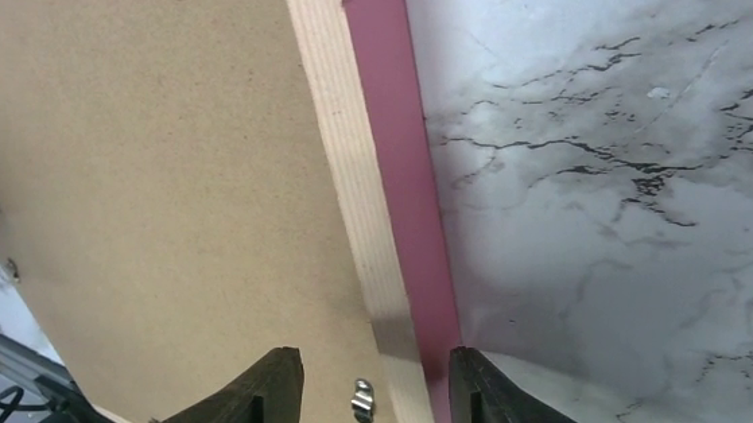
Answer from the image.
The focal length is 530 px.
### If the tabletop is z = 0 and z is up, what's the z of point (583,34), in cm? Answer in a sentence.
Point (583,34) is 0.0 cm above the tabletop.

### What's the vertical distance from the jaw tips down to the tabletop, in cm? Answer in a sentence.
The tool tip's height over the tabletop is 1.9 cm.

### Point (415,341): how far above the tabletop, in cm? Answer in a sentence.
Point (415,341) is 1.6 cm above the tabletop.

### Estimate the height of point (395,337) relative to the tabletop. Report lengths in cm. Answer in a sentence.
Point (395,337) is 1.6 cm above the tabletop.

